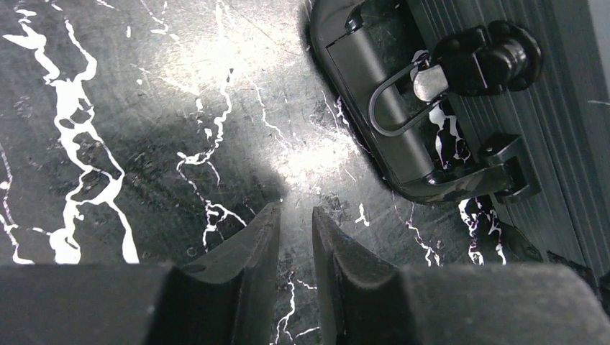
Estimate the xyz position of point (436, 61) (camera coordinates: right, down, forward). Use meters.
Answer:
(0.070, -0.058, 0.157)

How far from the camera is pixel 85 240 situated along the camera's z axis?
151 mm

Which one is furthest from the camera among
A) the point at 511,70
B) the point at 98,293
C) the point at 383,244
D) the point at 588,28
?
the point at 383,244

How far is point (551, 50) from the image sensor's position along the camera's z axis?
0.119 meters

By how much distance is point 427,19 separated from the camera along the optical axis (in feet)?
0.518

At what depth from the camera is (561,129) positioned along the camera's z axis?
135mm

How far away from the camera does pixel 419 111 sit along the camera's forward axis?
173 millimetres

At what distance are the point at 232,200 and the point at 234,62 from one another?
72 millimetres

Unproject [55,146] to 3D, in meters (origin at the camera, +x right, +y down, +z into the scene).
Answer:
(-0.111, -0.013, 0.140)

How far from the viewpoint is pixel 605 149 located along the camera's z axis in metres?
0.125

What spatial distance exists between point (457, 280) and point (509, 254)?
0.853 feet

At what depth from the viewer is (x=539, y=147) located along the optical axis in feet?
0.492

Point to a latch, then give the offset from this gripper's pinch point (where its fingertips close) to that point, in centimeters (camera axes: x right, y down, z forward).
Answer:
(478, 61), offset (8.2, -6.8, -1.3)

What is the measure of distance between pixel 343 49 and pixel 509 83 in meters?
0.078

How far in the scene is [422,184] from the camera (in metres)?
0.178

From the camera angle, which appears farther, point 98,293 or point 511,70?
point 511,70

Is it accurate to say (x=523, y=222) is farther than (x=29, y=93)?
Yes
